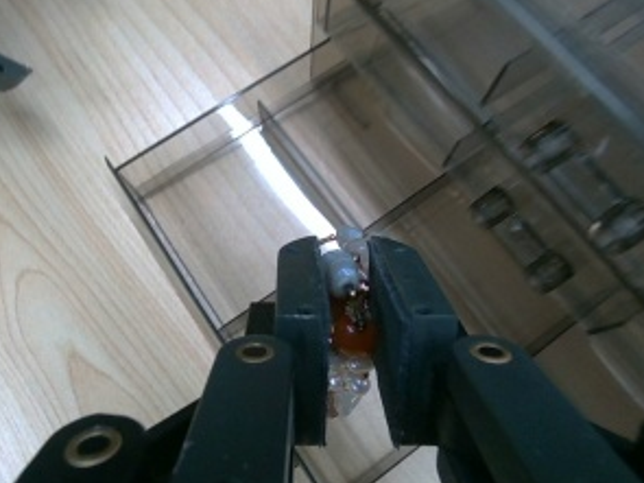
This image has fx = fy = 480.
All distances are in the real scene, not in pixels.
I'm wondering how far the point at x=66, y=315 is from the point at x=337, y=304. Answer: Around 14.1 centimeters.
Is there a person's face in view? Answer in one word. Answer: No
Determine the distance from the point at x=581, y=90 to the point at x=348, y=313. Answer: Around 7.2 centimeters.
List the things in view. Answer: Black gripper, beaded item, clear drawers, wooden surface
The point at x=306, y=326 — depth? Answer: Around 7.4 centimeters.
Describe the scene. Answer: A black gripper holds a beaded item with pale, clear and orange-red beads. Below it is an open, clear plastic drawer with dividers, part of a transparent organizer. The organizer rests on a light surface with a wood grain.
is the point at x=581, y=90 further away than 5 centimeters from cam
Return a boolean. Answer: True
